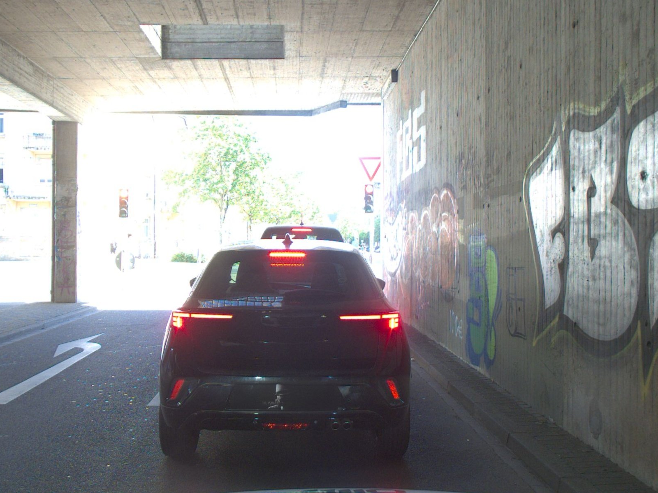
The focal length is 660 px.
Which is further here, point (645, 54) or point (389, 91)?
point (389, 91)

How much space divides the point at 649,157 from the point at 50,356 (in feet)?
24.6

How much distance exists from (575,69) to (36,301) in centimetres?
1486

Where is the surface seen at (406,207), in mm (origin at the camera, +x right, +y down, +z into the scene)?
(1471, -704, 12633)

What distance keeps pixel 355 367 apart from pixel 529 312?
2.59 metres

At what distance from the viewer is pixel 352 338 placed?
4.36 metres

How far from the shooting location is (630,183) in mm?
4374

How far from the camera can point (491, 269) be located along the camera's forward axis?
7336 millimetres

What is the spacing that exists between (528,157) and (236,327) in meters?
3.40

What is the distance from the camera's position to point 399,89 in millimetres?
13539

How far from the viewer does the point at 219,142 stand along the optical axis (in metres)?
52.9

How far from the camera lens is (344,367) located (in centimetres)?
436

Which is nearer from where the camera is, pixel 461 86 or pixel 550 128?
pixel 550 128

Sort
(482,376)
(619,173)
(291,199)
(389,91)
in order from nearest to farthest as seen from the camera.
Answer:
(619,173), (482,376), (389,91), (291,199)

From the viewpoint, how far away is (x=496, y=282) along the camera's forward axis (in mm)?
7184

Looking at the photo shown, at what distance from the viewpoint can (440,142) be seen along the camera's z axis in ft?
32.4

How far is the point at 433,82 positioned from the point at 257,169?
48.0 meters

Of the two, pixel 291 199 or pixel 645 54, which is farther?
pixel 291 199

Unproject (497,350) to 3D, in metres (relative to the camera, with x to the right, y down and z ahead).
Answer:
(1.81, 1.06, 7.15)

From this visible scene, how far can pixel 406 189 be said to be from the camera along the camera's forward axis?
42.1 ft

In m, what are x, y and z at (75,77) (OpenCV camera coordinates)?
(-5.23, -3.32, 13.59)

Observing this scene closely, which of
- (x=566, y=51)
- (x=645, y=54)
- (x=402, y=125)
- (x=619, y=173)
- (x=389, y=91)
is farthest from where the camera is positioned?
(x=389, y=91)

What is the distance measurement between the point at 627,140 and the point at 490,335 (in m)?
3.37
